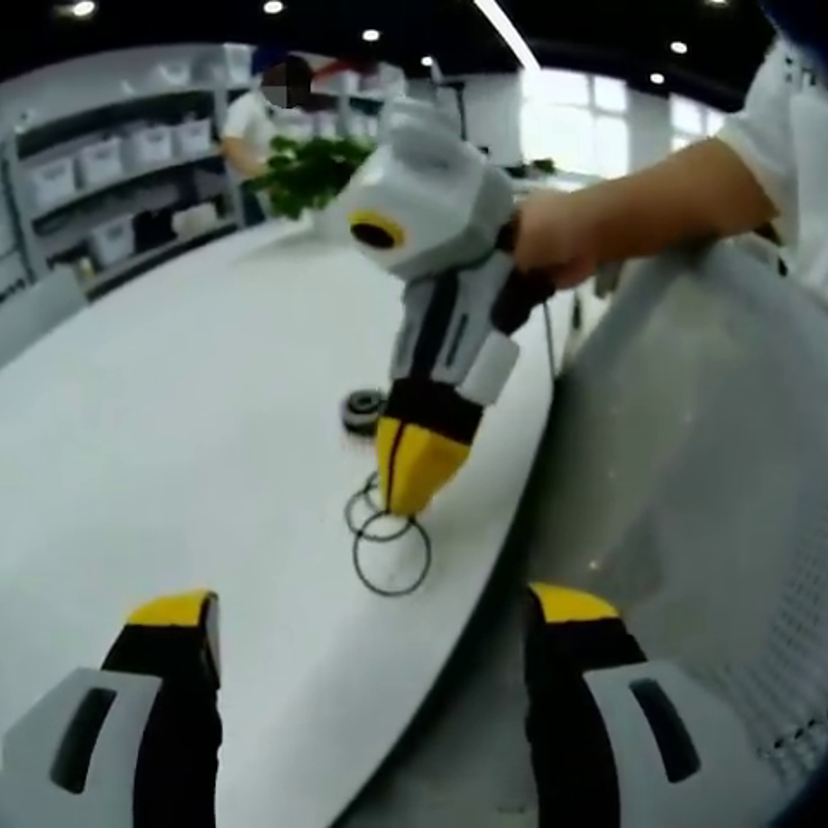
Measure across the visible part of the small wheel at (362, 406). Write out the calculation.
Real size ≈ 3.9 cm
Endpoints: (354, 434), (368, 389)
Size in the image = √((368 - 354)² + (434 - 389)²) = 47 px
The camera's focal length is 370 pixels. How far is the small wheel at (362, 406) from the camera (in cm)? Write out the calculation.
Distance = focal length × real size / size in the image = 370 × 3.9 / 47 = 30.7 cm
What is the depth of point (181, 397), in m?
0.363
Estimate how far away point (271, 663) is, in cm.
16.1
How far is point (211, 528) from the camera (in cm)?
23.2
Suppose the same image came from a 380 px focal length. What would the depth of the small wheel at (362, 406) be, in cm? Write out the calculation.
Distance = focal length × real size / size in the image = 380 × 3.9 / 47 = 31.5 cm
